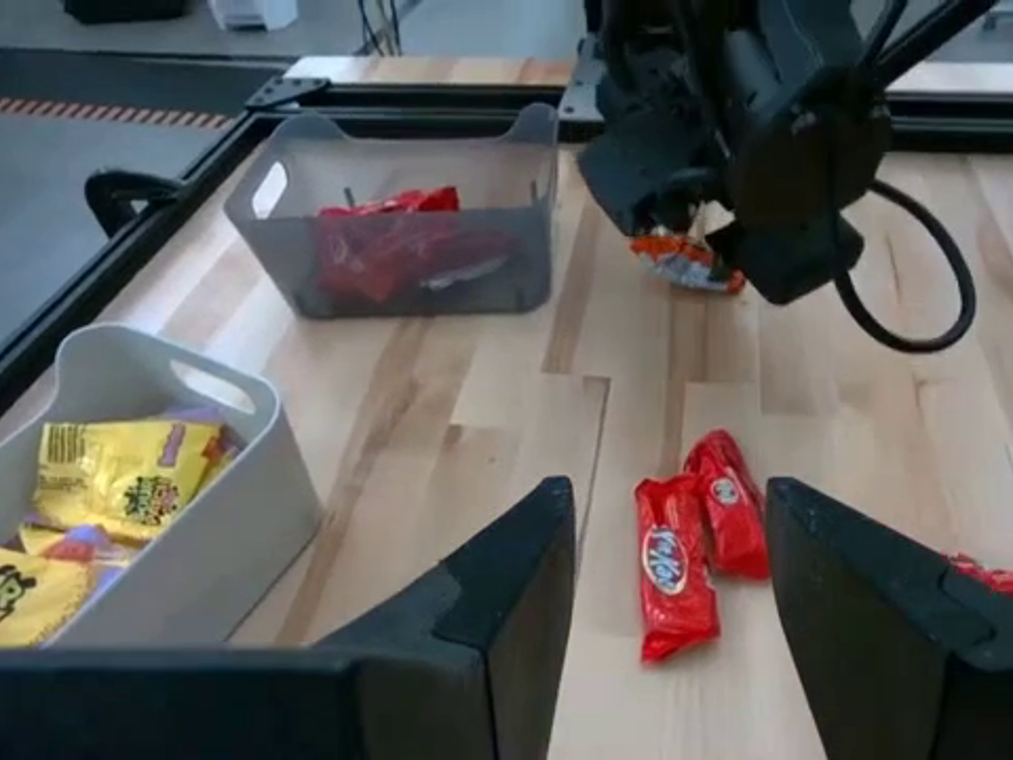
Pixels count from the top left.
**A horizontal scan of the image sees the yellow packet at (x=123, y=467) before the red candy at (x=676, y=587). At which edge, right or left, does the scan finish?**
right

**If a printed copy of the photo were rotated by 180 degrees twice, where would the red candy at (x=676, y=587) be, right or left?**
right

